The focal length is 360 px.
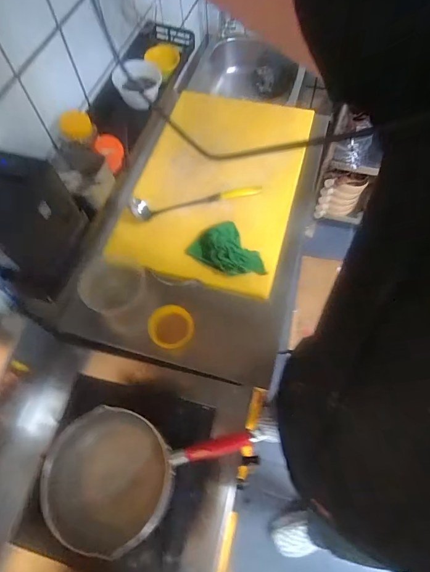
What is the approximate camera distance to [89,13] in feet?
2.64

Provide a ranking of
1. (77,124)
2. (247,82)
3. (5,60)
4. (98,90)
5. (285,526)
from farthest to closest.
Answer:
1. (247,82)
2. (285,526)
3. (98,90)
4. (77,124)
5. (5,60)

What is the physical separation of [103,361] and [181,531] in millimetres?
334

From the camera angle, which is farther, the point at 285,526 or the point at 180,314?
the point at 285,526

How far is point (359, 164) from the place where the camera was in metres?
1.29

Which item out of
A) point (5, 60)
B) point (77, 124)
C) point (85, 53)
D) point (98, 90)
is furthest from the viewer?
point (85, 53)

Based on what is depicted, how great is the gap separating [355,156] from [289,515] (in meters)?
1.24

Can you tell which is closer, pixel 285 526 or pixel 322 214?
pixel 285 526

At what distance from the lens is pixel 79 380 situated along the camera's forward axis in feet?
2.39

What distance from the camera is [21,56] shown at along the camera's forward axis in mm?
761

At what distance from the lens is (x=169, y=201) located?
1.05 metres

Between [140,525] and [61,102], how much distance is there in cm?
84.2

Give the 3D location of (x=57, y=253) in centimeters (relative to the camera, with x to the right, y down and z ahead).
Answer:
(-28.5, -5.9, 65.0)

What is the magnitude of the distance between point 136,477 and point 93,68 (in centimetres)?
98.1

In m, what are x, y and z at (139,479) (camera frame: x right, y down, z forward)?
(-0.130, 0.334, 0.632)

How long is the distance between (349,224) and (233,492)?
125.9 centimetres

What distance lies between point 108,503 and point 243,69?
4.572ft

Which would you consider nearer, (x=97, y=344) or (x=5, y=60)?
(x=5, y=60)

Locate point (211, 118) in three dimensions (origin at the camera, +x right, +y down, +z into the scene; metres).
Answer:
(-0.010, -0.469, 0.996)

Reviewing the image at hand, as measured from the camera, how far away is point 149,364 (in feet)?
2.43

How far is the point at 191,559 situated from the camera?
605mm

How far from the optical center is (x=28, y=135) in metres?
0.67

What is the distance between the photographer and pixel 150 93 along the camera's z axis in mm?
842
